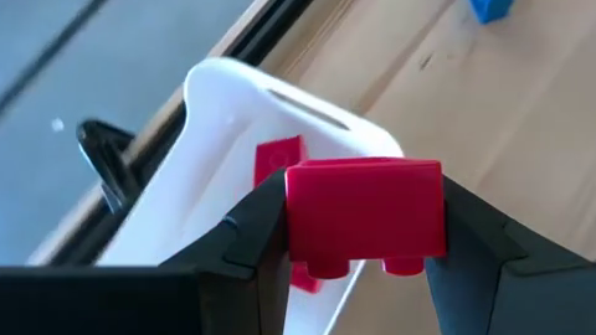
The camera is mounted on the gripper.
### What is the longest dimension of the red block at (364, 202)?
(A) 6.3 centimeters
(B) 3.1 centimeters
(B)

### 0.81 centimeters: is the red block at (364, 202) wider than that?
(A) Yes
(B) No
(A)

